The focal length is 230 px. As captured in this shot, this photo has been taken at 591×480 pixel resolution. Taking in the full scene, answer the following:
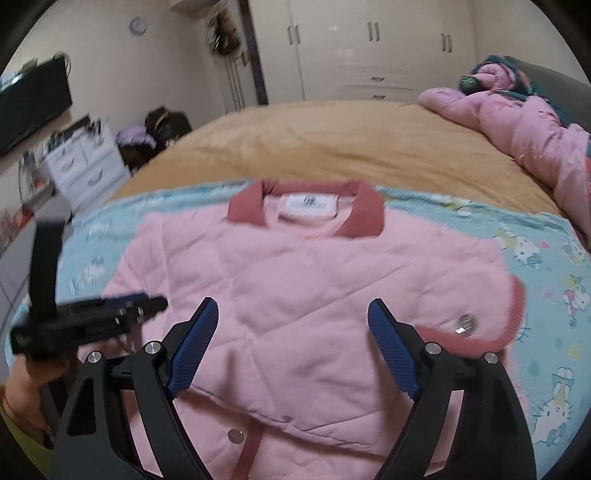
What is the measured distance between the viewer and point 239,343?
0.147 metres

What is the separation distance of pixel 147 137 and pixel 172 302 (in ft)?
5.813

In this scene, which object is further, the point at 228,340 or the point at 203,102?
the point at 203,102

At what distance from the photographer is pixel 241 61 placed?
199.2 centimetres

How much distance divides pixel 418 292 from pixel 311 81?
2.441 meters

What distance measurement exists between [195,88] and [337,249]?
3164 millimetres

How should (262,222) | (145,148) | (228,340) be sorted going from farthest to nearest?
1. (145,148)
2. (262,222)
3. (228,340)

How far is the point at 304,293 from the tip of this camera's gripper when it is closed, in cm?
3.4

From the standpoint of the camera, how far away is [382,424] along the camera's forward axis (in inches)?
3.78

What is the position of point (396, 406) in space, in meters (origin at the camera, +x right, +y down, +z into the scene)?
(0.062, 0.098, 0.100)

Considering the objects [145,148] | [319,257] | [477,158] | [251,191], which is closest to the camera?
[319,257]

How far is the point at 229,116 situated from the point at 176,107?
4.727 ft

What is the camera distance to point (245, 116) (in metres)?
1.130

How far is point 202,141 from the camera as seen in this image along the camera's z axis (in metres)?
0.853

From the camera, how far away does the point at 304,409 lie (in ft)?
0.369

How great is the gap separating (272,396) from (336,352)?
0.050 meters

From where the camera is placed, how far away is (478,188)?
1.207ft

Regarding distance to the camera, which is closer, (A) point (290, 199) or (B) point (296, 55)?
(A) point (290, 199)

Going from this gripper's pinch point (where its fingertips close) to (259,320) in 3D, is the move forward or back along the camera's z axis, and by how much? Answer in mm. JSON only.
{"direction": "forward", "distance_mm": 27}

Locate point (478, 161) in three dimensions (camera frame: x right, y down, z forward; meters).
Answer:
(0.546, -0.239, 0.472)

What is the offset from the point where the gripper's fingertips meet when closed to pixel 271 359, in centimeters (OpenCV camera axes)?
(-1.6, 3.9, 0.4)

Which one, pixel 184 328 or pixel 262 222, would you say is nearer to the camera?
pixel 184 328

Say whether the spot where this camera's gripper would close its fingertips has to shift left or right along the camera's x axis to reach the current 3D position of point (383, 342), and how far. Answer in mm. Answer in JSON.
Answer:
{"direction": "right", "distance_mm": 42}

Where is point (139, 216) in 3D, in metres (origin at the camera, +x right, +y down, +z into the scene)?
(-0.366, -0.061, 0.447)

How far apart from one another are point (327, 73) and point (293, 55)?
1.323 ft

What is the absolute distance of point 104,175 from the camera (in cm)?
106.1

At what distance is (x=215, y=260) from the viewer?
0.208m
